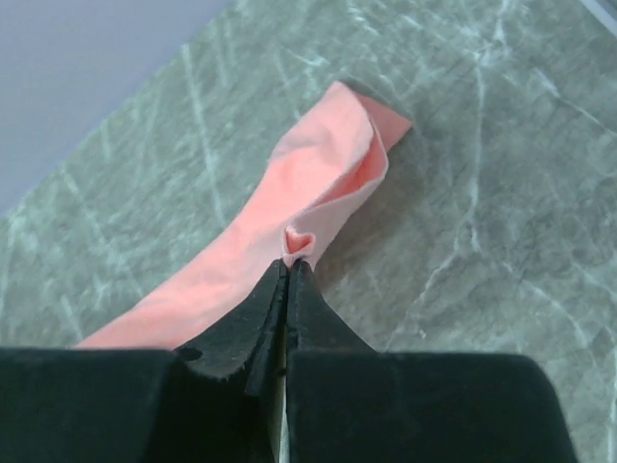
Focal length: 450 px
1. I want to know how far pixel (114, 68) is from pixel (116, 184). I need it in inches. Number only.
5.5
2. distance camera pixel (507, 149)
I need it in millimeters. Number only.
379
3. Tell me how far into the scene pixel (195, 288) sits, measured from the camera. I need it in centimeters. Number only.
44.3
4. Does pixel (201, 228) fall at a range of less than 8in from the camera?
Nope.
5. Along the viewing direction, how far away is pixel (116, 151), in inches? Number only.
22.3
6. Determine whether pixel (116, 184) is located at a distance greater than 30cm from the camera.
Yep.
